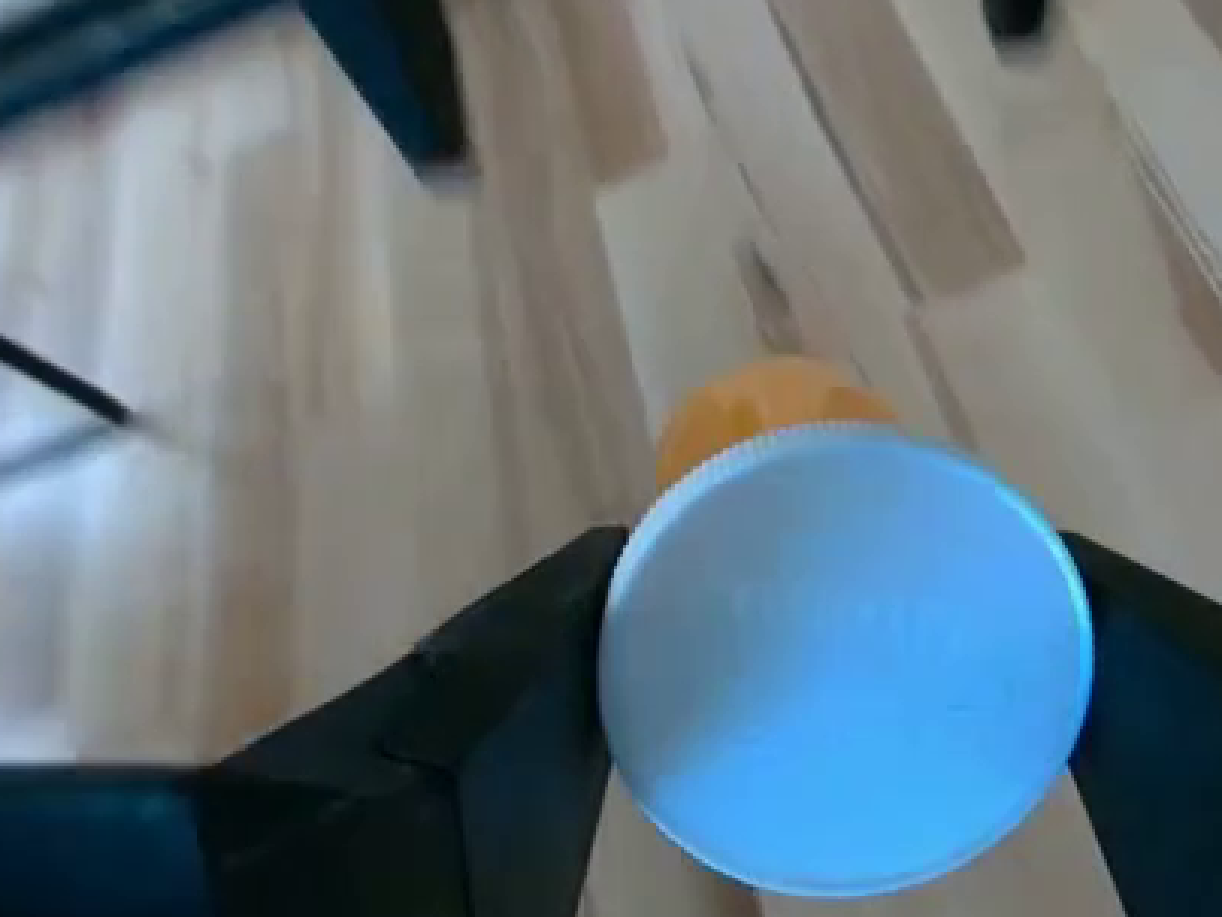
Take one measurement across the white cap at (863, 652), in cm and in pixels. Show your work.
Actual size ≈ 4.3 cm
Opposite edges: (619, 564), (1078, 730)
Apparent size = √((1078 − 619)² + (730 − 564)²) = 488 px
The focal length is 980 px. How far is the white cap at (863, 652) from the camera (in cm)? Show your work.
Depth = focal length × actual size ÷ apparent size = 980 × 4.3 ÷ 488 = 8.6 cm
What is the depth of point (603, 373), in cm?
33.0
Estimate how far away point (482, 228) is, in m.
0.38
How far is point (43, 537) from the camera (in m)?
0.37
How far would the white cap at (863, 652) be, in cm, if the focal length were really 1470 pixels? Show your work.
Depth = focal length × actual size ÷ apparent size = 1470 × 4.3 ÷ 488 = 13.0 cm
